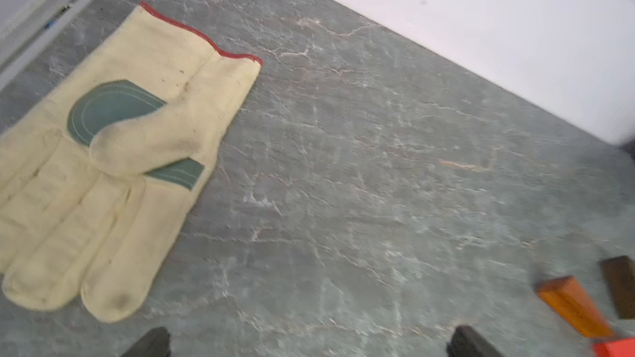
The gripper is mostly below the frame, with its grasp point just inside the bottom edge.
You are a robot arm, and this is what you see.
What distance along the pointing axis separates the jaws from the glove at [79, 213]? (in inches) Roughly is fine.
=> 4 inches
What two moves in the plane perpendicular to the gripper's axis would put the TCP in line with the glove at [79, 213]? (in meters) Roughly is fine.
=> 0.15 meters left, then 0.03 meters down
